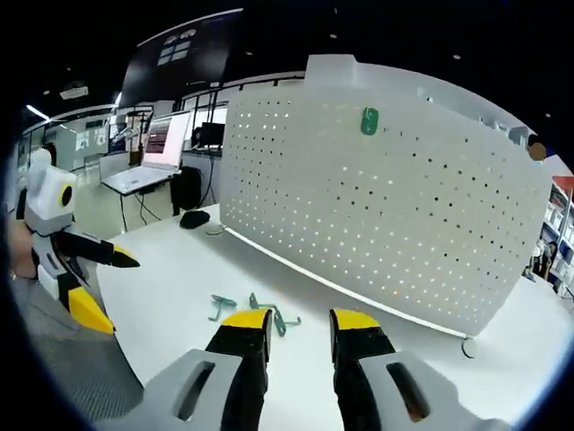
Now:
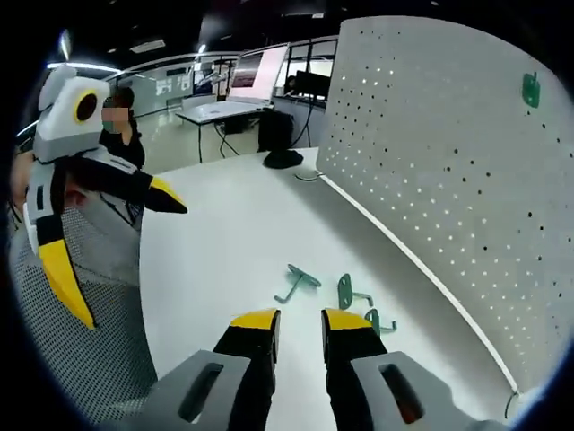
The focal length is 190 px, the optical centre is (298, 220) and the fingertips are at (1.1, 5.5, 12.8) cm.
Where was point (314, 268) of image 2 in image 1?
[230, 293]
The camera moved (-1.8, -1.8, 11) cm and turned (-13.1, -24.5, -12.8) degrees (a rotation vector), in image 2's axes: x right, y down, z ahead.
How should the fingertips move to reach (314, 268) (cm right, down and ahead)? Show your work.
In image 1: (230, 293)
Lens distortion: too large to triangulate
Estimated depth ~ 23.4 cm
Right of the camera = (x - centre x) * depth / focal length = (314 - 298) * 23.4 / 190 = 2.0 cm
Down from the camera = (y - centre y) * depth / focal length = (268 - 220) * 23.4 / 190 = 5.9 cm
From the fingertips = (right, down, depth) - fingertips = (2.0, 5.9, 23.4) - (1.1, 5.5, 12.8) = (0.9, 0.4, 10.6) cm
Is that point where the fingertips would close? no
